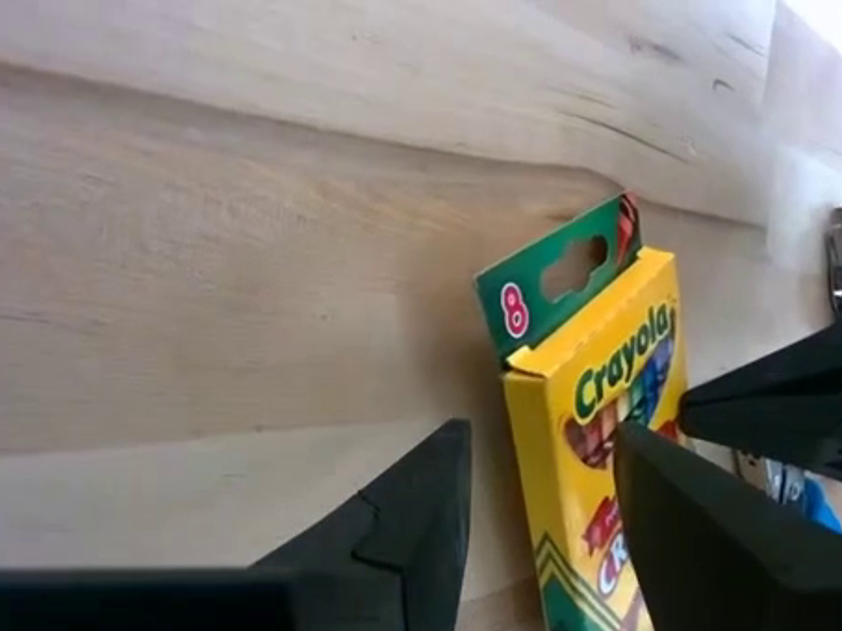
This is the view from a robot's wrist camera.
The forward offset of the box at x=588, y=344 from the gripper's fingertips along the approach axis is 0.02 m.
For the jaws to point directly at the box at x=588, y=344, the camera frame direction is up.
